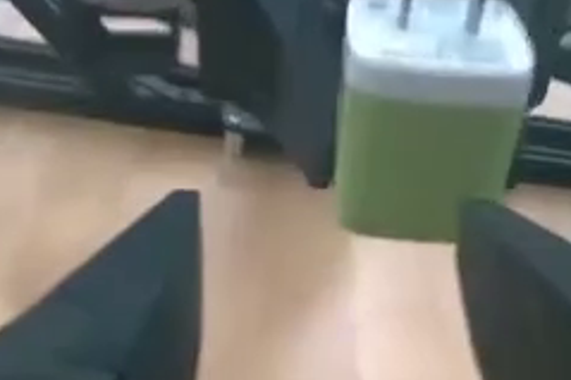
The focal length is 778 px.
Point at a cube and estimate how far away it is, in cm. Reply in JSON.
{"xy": [438, 137], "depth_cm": 13.9}
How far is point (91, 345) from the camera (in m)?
0.06
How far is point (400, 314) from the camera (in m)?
0.42
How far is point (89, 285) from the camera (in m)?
0.07
